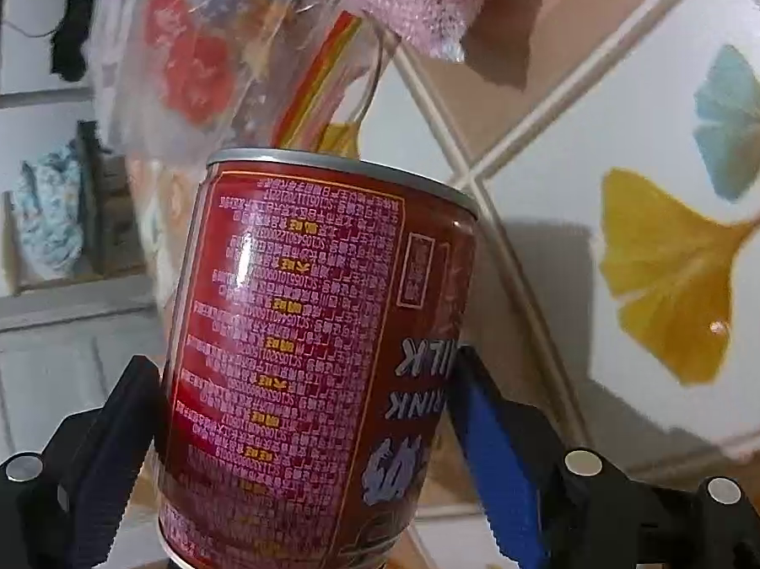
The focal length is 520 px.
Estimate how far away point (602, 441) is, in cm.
10.5
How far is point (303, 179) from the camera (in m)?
0.092
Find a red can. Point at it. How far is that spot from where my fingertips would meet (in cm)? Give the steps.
Where the fingertips would meet: pixel (311, 377), depth ~ 12.9 cm
Red can: pixel (328, 271), depth ~ 9.1 cm
Ahead = object depth - fingertip depth = 9.1 - 12.9 = -3.8 cm
Right of the fingertips ~ 0.3 cm
Down from the fingertips ~ -3.0 cm
Straight-line distance = sqrt(ahead**2 + right**2 + down**2) = sqrt((-3.8)**2 + 0.3**2 + (-3.0)**2) = 4.9 cm
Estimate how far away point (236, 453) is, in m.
0.091
